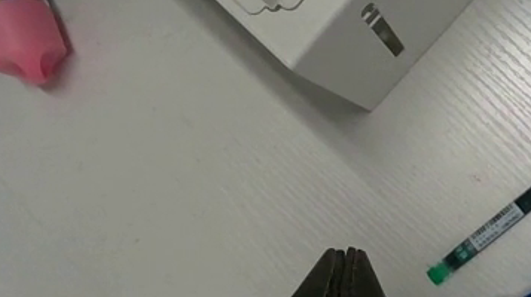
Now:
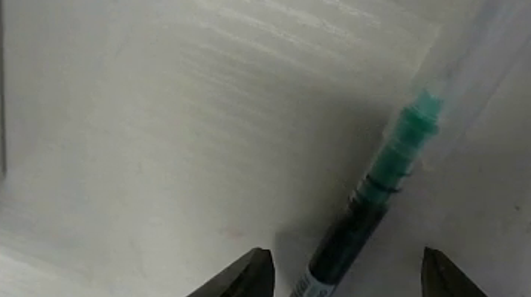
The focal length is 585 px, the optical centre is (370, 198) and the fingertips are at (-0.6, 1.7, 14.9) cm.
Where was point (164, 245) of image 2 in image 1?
[433, 172]
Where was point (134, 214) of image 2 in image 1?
[427, 151]
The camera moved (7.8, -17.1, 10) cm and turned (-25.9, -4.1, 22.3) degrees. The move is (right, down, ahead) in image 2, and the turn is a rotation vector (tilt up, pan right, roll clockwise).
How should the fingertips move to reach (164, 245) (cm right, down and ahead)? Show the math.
Same point in image 1: (433, 172)
Lens distortion: small
Without the rotation = (433, 172) rotated by (25.9, 4.1, -22.3) degrees = (414, -150)
Shift in y = -150 − 245 = -395 px
Pixels from centre = -150 − 198 = -348 px
Depth = (focal length × move down − pixels from centre × move ahead) ÷ shift = (585 × (-17.1) − (-348) × 10) ÷ (-395) = (-10003.5 − (-3480)) ÷ (-395) = -6523.5 ÷ (-395) = 16.5 cm
Right of the camera = (x − centre x) × depth ÷ focal length = (164 − 370) × 16.5 ÷ 585 = -5.8 cm
Down from the camera = (y − centre y) × depth ÷ focal length = (245 − 198) × 16.5 ÷ 585 = 1.3 cm
From the fingertips = (right, down, depth) − fingertips = (-5.8, 1.3, 16.5) − (-0.6, 1.7, 14.9) = (-5.2, -0.4, 1.6) cm
Is that point where the fingertips would close? no
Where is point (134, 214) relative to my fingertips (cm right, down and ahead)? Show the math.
Same point in image 1: (427, 151)
Lens distortion: small
Without the rotation = (427, 151) rotated by (25.9, 4.1, -22.3) degrees = (398, -173)
Shift in y = -173 − 214 = -387 px
Pixels from centre = -173 − 198 = -371 px
Depth = (focal length × move down − pixels from centre × move ahead) ÷ shift = (585 × (-17.1) − (-371) × 10) ÷ (-387) = (-10003.5 − (-3710)) ÷ (-387) = -6293.5 ÷ (-387) = 16.3 cm
Right of the camera = (x − centre x) × depth ÷ focal length = (134 − 370) × 16.3 ÷ 585 = -6.6 cm
Down from the camera = (y − centre y) × depth ÷ focal length = (214 − 198) × 16.3 ÷ 585 = 0.4 cm
From the fingertips = (right, down, depth) − fingertips = (-6.6, 0.4, 16.3) − (-0.6, 1.7, 14.9) = (-6.0, -1.3, 1.4) cm
Is that point where the fingertips would close? no
